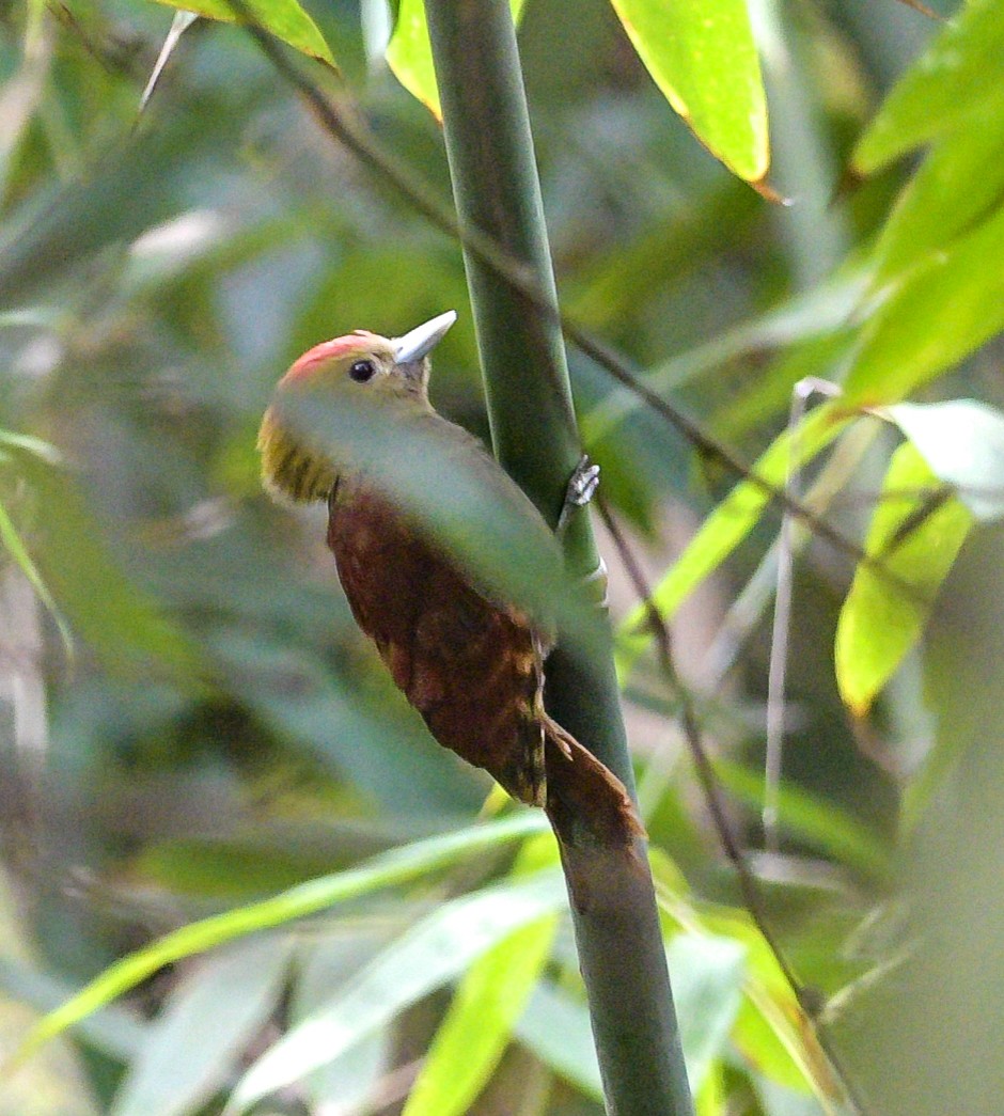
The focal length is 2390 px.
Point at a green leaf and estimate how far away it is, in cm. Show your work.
Location: (278, 914)
Endpoints: (15, 1057), (528, 812)
Span in pixels = √((528 − 15)² + (1057 − 812)²) = 569 px
Real span ≈ 19.8 cm
Distance = focal length × real span / span in pixels = 2390 × 19.8 / 569 = 83.2 cm
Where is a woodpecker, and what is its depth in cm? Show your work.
Location: (436, 593)
Endpoints: (316, 347), (575, 838)
Span in pixels = √((575 − 316)² + (838 − 347)²) = 555 px
Real span ≈ 18.8 cm
Distance = focal length × real span / span in pixels = 2390 × 18.8 / 555 = 81.0 cm
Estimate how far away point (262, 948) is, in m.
0.990
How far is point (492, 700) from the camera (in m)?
0.765
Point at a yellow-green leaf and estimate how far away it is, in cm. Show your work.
Location: (910, 565)
Endpoints: (855, 712), (926, 462)
Span in pixels = √((926 − 855)² + (712 − 462)²) = 260 px
Real span ≈ 8.0 cm
Distance = focal length × real span / span in pixels = 2390 × 8.0 / 260 = 73.5 cm
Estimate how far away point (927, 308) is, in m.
0.743
